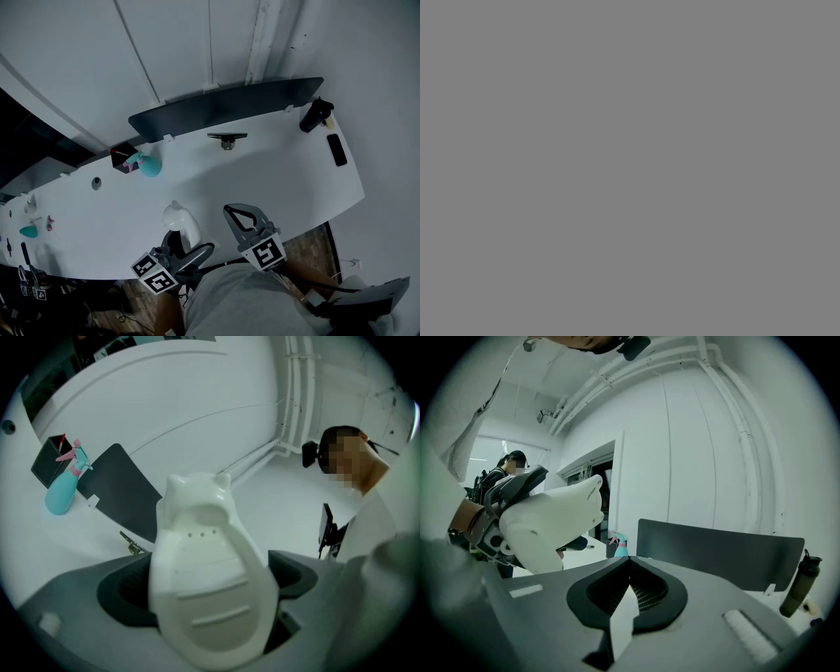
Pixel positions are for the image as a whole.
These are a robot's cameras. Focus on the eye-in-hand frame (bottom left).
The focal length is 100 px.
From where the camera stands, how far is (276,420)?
3.309ft

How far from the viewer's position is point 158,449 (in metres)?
0.507

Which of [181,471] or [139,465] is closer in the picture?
[139,465]

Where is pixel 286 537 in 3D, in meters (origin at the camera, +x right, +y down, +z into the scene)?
(0.757, 0.334, 0.815)

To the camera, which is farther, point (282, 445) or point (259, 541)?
point (282, 445)

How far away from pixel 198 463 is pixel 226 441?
325 millimetres

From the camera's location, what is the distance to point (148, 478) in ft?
1.847

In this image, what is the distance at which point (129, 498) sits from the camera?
32.5cm

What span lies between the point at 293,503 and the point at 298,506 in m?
0.075

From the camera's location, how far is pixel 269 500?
3.590ft

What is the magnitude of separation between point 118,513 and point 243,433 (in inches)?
44.66

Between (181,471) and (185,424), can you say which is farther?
(181,471)

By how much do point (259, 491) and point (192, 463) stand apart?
913mm

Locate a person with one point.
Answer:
[357,487]

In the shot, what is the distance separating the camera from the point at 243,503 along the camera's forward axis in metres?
1.115

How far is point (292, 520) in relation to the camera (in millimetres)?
898

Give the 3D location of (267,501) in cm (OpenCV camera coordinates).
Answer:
(67.5, -2.3, 109.0)

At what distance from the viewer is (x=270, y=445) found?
112.0 centimetres
